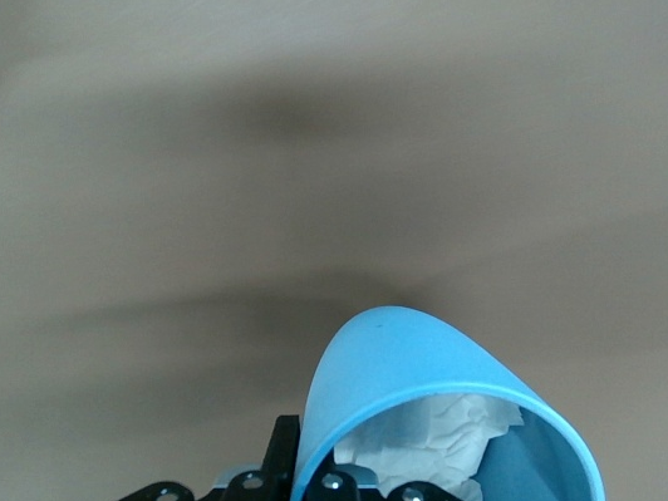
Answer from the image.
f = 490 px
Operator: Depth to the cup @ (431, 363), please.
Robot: 5.1 inches
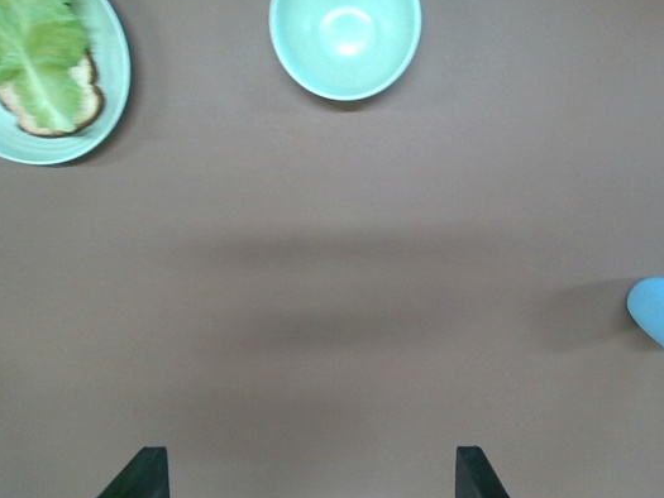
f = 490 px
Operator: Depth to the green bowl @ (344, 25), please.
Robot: 19.1 inches
